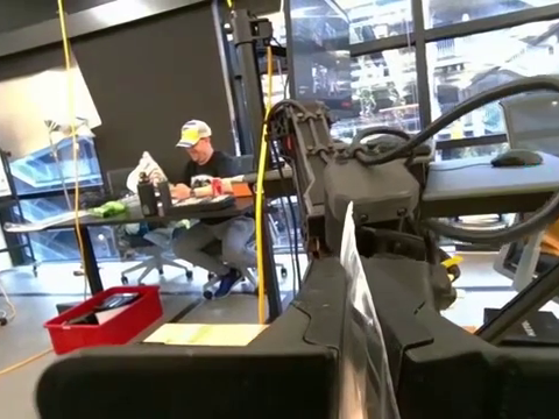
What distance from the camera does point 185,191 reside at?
2.168 metres

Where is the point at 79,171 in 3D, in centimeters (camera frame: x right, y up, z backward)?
(-185.5, 35.3, -365.4)

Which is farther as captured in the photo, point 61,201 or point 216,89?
point 61,201

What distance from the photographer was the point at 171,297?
9.490 ft

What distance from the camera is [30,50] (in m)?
3.561

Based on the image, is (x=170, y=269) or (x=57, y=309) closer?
(x=57, y=309)

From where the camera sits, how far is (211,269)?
2.603 metres

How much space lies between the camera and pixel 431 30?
2.886m

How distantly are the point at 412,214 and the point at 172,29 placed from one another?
348.4 centimetres

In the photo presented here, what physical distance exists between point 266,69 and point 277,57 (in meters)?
0.058

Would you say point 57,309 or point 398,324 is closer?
point 398,324

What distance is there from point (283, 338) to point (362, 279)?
0.031 metres

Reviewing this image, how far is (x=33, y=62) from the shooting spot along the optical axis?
357.6 cm

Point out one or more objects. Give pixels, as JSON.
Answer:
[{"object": "clear bag", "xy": [349, 249]}]

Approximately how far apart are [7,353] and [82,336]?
0.677 meters

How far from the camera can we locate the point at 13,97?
367.5 cm

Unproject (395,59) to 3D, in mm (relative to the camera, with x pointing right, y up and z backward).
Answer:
(949, 1220, -3007)

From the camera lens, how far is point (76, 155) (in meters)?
3.627
